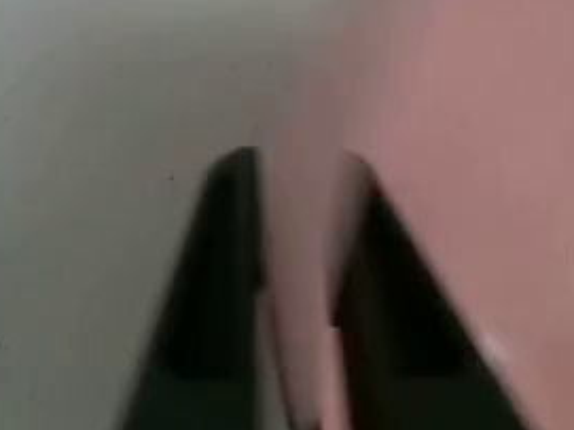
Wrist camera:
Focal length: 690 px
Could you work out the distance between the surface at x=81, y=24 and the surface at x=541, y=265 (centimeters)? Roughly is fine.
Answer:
approx. 12 centimeters
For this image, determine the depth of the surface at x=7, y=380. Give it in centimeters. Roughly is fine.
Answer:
approx. 14 centimeters
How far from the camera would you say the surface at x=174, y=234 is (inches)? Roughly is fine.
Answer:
approx. 6 inches
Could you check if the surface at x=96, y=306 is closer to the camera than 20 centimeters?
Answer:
yes
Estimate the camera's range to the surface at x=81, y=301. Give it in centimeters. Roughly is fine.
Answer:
approx. 15 centimeters
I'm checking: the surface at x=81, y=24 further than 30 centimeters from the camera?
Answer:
no
